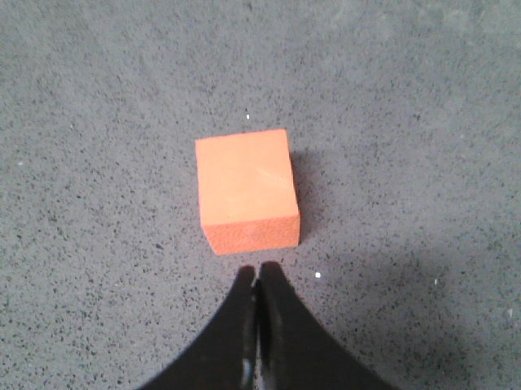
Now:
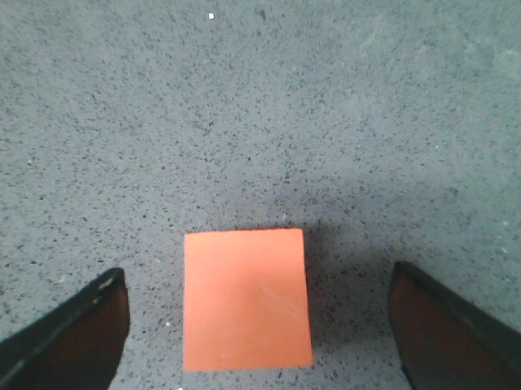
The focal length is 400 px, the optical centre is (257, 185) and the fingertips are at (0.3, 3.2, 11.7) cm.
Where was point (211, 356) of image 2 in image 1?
[221, 215]
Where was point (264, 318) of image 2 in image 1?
[259, 188]
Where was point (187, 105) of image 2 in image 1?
[193, 75]
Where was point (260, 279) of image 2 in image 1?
[255, 163]
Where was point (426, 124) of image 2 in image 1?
[390, 71]
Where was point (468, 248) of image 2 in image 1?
[432, 156]
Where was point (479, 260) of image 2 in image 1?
[442, 164]
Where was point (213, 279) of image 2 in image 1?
[219, 166]
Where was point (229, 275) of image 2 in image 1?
[231, 163]
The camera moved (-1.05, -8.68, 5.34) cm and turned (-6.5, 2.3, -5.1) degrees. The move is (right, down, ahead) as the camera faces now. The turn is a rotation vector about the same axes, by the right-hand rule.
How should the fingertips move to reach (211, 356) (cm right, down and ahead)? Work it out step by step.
In image 1: (221, 215)
Lens distortion: small
Corrected for the turn = (221, 215) rotated by (6.5, -2.3, 5.1) degrees = (204, 166)
Parallax in y = 166 - 356 = -190 px
Pixels from centre = 166 - 185 = -19 px
Depth = (focal length * move down - pixels from centre * move ahead) / parallax = (400 * (-8.68) - (-19) * 5.34) / (-190) = (-3472 - (-101.46)) / (-190) = -3370.54 / (-190) = 17.7 cm
Right of the camera = (x - centre x) * depth / focal length = (211 - 257) * 17.7 / 400 = -2.0 cm
Down from the camera = (y - centre y) * depth / focal length = (356 - 185) * 17.7 / 400 = 7.6 cm
Offset = (right, down, depth) - fingertips = (-2.0, 7.6, 17.7) - (0.3, 3.2, 11.7) = (-2.3, 4.4, 6.0) cm
Between the fingers? no
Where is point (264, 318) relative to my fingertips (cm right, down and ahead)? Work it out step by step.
In image 1: (259, 188)
Lens distortion: small
Corrected for the turn = (259, 188) rotated by (6.5, -2.3, 5.1) degrees = (245, 142)
Parallax in y = 142 - 318 = -176 px
Pixels from centre = 142 - 185 = -43 px
Depth = (focal length * move down - pixels from centre * move ahead) / parallax = (400 * (-8.68) - (-43) * 5.34) / (-176) = (-3472 - (-229.62)) / (-176) = -3242.38 / (-176) = 18.4 cm
Right of the camera = (x - centre x) * depth / focal length = (264 - 257) * 18.4 / 400 = 0.3 cm
Down from the camera = (y - centre y) * depth / focal length = (318 - 185) * 18.4 / 400 = 6.1 cm
Offset = (right, down, depth) - fingertips = (0.3, 6.1, 18.4) - (0.3, 3.2, 11.7) = (0.0, 2.9, 6.7) cm
Between the fingers? no
